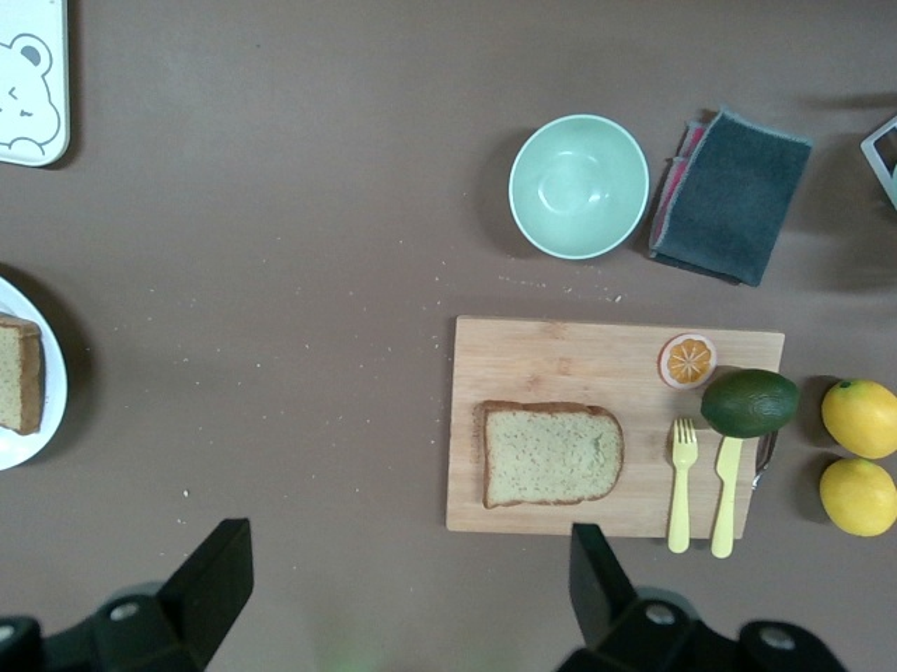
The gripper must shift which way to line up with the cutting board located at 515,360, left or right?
Right.
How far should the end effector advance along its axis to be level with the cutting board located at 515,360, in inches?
14.9 inches.
